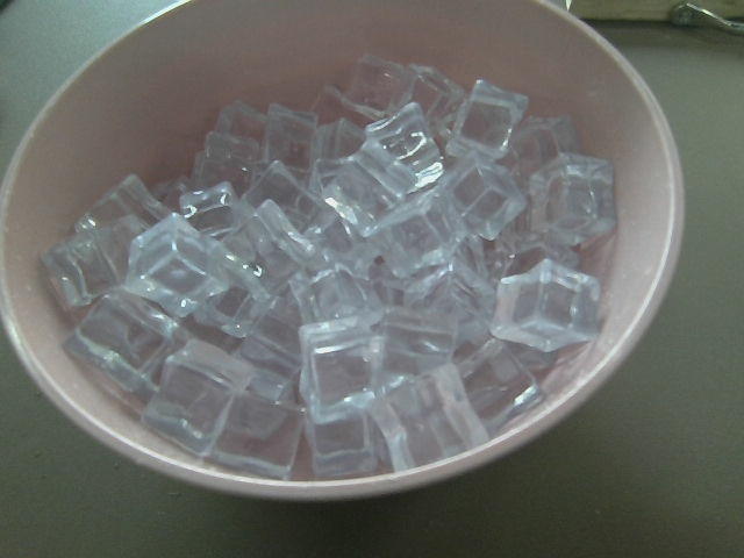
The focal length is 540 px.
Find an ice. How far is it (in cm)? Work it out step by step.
Position in the image: (538, 305)
Edges: (498, 291), (596, 320)
Size in pixels = sqrt((596 - 498)^2 + (320 - 291)^2) = 102 px
Real size: about 2.9 cm
Depth = focal length * real size / size in pixels = 540 * 2.9 / 102 = 15.4 cm
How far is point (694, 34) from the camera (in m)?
0.327
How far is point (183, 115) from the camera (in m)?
0.222
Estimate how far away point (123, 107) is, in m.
0.202
